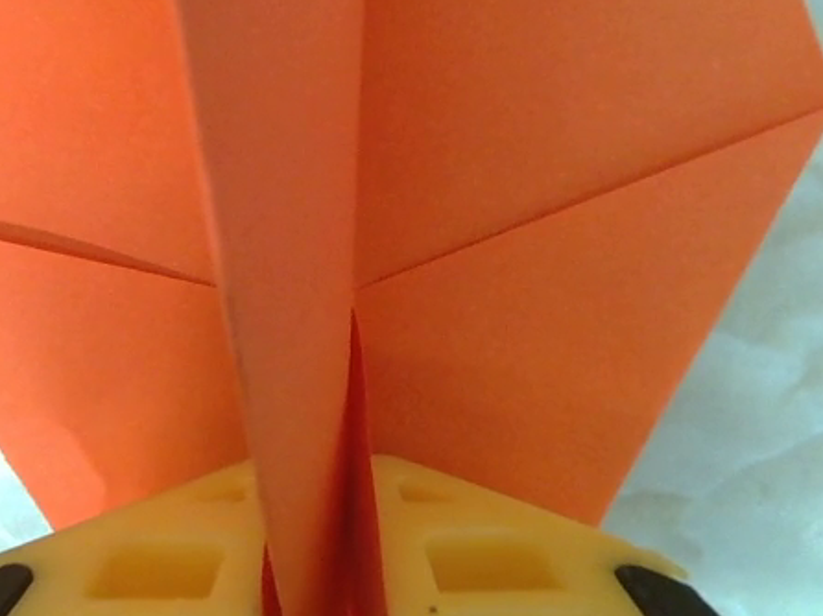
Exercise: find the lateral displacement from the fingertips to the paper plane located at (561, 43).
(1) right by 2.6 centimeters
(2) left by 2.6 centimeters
1
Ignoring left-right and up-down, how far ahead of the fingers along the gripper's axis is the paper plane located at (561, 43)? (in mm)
11 millimeters
